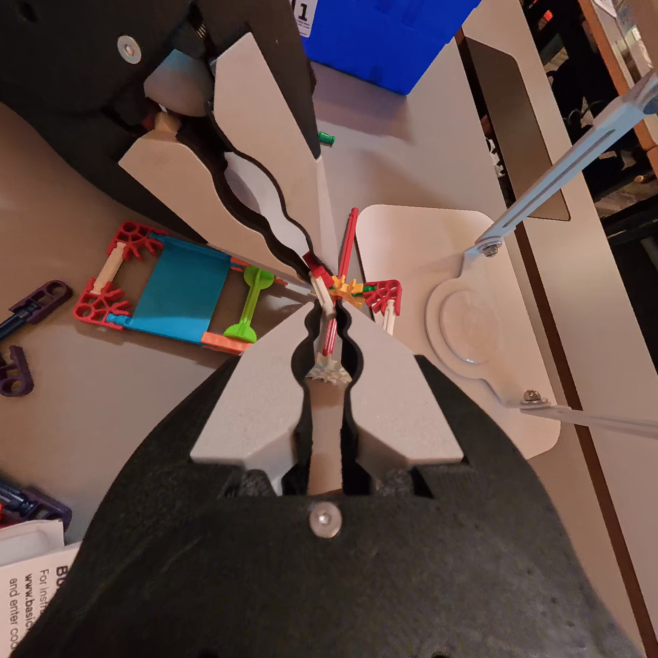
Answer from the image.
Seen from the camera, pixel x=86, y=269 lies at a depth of 15.1 cm.
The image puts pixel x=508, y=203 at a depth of 30.9 cm.
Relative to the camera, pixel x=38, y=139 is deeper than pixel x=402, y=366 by 6.7 cm.
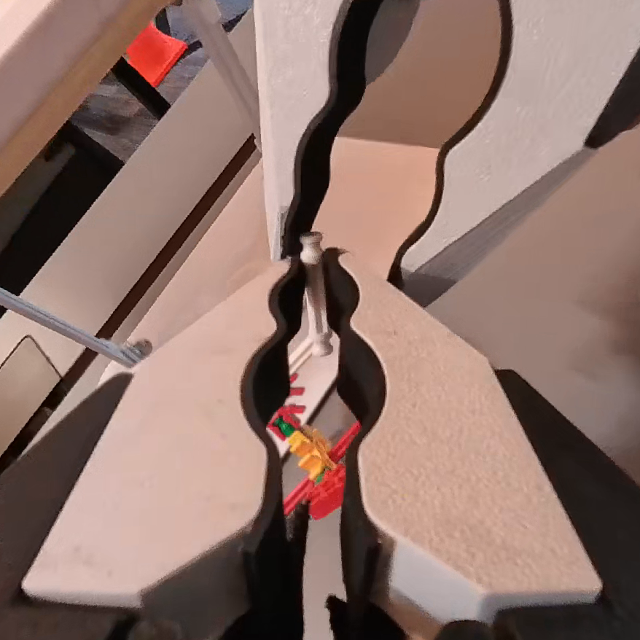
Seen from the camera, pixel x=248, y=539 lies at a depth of 6.9 cm.
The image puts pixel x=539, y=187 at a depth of 11.3 cm.
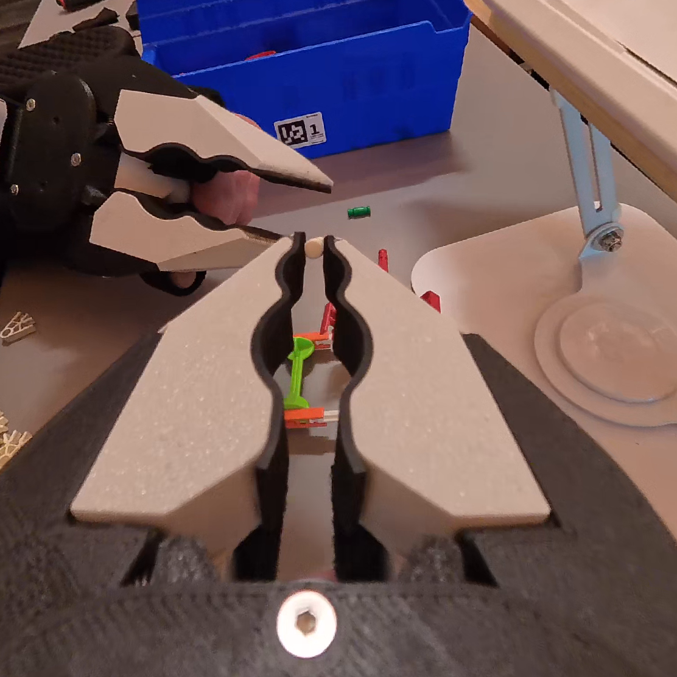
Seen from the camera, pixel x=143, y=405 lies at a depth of 7.8 cm.
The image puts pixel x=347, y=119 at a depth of 39.0 cm.
